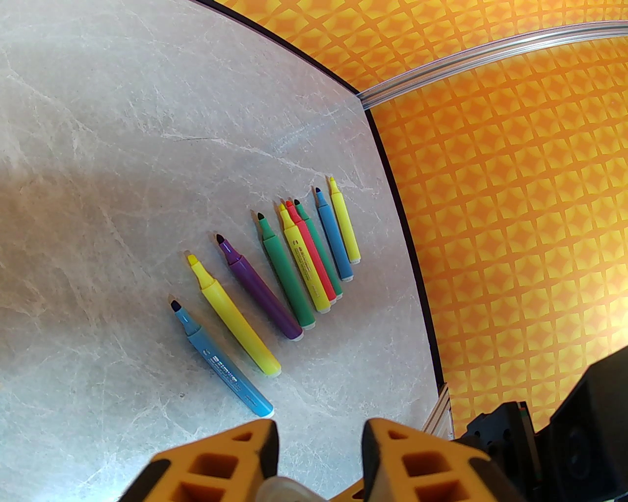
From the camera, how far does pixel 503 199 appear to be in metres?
0.608

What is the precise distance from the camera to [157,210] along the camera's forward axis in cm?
22.4

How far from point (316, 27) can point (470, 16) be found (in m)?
0.321

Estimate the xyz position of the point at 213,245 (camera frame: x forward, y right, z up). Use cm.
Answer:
(26.2, -8.1, 1.5)

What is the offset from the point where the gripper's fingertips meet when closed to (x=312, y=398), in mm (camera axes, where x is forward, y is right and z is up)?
(224, 6, -91)

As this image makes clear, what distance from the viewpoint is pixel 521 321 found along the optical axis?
60.5 cm

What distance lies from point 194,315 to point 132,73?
0.218 m

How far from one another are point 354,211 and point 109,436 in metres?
0.433

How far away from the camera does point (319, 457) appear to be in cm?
29.8

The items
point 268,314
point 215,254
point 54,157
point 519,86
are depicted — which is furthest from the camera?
point 519,86

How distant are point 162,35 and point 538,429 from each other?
1.015 metres

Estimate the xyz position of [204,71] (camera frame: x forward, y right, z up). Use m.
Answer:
(0.293, -0.116, 0.206)

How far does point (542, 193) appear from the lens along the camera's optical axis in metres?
0.555

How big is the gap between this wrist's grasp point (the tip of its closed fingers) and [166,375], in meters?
0.146

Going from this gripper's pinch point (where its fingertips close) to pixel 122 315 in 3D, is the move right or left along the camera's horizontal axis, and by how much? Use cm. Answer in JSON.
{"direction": "left", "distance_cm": 11.7}

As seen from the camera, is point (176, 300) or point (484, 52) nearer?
point (176, 300)

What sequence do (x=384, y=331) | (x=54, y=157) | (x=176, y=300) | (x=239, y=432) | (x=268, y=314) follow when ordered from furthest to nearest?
1. (x=384, y=331)
2. (x=268, y=314)
3. (x=176, y=300)
4. (x=54, y=157)
5. (x=239, y=432)

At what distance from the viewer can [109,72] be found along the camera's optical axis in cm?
19.6

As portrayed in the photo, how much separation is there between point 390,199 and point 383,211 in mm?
69

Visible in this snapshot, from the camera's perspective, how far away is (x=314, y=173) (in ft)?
1.396

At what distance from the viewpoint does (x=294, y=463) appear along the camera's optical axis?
269mm

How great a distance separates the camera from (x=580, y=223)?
1.674 ft

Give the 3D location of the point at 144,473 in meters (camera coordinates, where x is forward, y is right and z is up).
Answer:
(0.053, -0.037, -0.046)

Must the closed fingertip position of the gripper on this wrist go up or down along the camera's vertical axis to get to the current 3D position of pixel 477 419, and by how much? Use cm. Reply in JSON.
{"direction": "down", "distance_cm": 4.0}

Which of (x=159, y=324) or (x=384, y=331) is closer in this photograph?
(x=159, y=324)

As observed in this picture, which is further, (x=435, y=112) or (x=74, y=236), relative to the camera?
(x=435, y=112)

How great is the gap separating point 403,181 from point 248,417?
637mm
